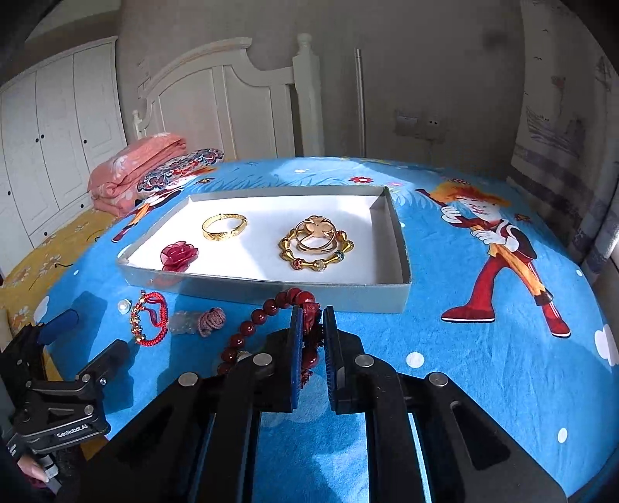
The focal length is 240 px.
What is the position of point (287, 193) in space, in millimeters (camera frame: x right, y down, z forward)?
(-32, -82, 306)

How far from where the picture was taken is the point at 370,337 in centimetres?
15.7

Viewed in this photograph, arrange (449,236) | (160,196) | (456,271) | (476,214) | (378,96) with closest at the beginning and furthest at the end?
(456,271), (449,236), (476,214), (160,196), (378,96)

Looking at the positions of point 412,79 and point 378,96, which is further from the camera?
point 378,96

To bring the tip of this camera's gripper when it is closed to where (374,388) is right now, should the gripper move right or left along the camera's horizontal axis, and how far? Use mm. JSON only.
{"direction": "right", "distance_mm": 17}

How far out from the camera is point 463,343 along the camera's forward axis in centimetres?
13.9

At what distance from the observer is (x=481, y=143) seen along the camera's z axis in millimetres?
562

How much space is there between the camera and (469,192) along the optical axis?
343 millimetres

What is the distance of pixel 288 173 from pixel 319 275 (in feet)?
0.985

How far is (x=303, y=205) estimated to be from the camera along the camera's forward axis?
0.304 meters

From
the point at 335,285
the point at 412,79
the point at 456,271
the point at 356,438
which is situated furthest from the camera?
the point at 412,79

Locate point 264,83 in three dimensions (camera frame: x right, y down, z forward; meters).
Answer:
(-0.182, -0.668, 0.739)

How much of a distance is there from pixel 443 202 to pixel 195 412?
0.370m

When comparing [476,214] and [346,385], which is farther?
[476,214]

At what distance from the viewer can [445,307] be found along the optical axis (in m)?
0.167

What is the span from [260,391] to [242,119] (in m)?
1.071

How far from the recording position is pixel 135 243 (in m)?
0.230

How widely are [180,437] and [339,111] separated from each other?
90.8 centimetres

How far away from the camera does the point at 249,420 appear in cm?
4.8

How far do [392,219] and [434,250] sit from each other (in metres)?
0.055

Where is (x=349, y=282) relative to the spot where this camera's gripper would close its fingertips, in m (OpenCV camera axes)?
(0.031, -0.014, 0.069)

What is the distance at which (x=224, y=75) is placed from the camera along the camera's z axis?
2.545ft

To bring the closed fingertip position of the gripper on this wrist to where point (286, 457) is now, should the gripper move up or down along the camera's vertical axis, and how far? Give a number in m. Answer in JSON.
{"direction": "down", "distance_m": 0.074}

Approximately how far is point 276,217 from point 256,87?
2.629 feet

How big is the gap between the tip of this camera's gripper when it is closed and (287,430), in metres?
0.068

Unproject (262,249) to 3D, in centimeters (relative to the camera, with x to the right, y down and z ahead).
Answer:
(-5.1, -0.6, 24.7)

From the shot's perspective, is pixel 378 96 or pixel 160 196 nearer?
pixel 160 196
